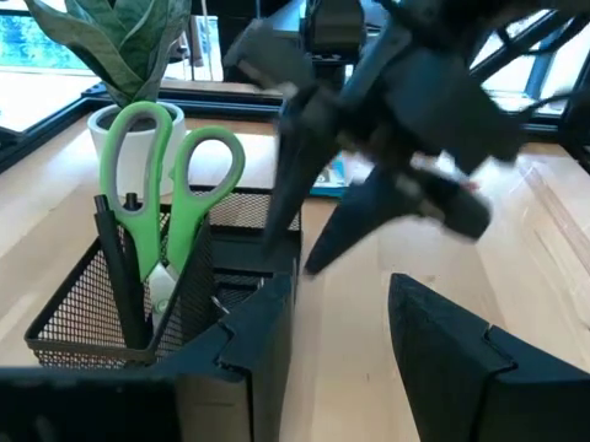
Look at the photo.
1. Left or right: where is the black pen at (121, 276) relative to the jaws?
left
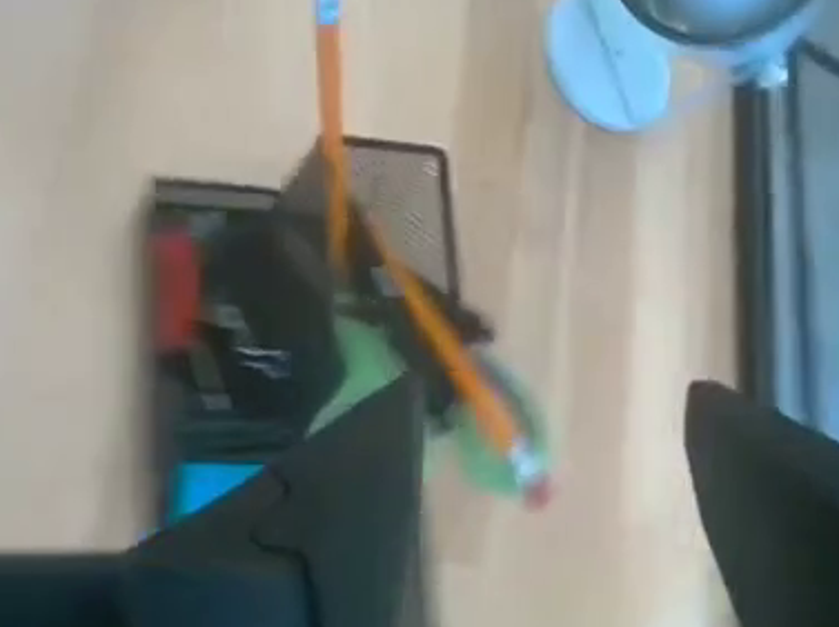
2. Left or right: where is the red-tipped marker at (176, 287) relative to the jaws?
left
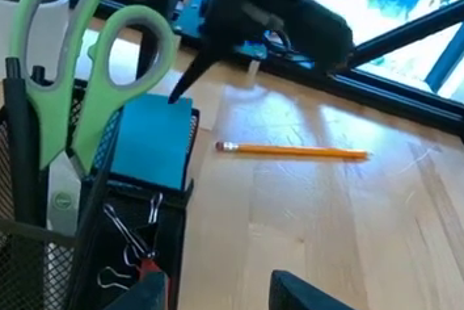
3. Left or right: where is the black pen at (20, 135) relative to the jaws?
left
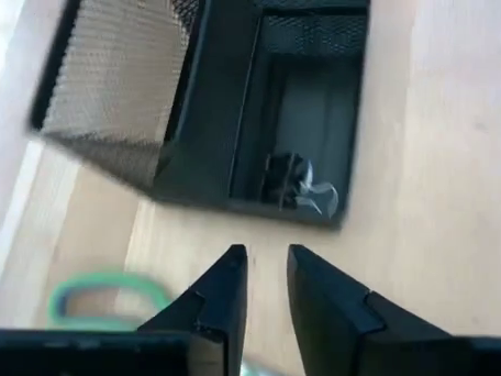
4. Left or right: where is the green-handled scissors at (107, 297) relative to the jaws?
left
